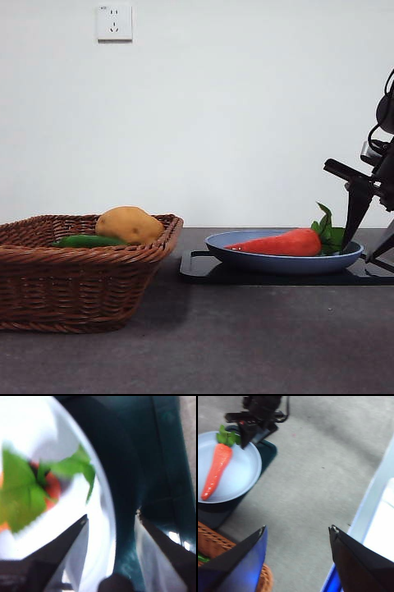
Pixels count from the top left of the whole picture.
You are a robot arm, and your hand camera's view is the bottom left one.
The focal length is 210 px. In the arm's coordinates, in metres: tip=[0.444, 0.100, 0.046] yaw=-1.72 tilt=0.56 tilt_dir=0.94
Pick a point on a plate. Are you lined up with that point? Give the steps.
Plate: at (5, 408)
Going straight down, the gripper lands at: (114, 529)
Gap right in the picture ≈ -0.092 m
Gap up in the picture ≈ 0.075 m
Picture right, in the arm's axes = (cos(yaw), sin(yaw)) = (cos(-1.72), sin(-1.72)) = (-0.149, -0.989)
Picture up, in the arm's axes = (-sin(yaw), cos(yaw)) = (0.989, -0.149)
Move = gap right × picture right + gap up × picture up = -0.092 × (-0.149, -0.989) + 0.075 × (0.989, -0.149) = (0.088, 0.080) m
New position = tip + move = (0.444, 0.100) + (0.088, 0.080) = (0.532, 0.180) m
Length of the move = √(0.088² + 0.080²) = 0.119 m
Lined up (within 0.02 m)? 0.119 ≥ 0.02, so no
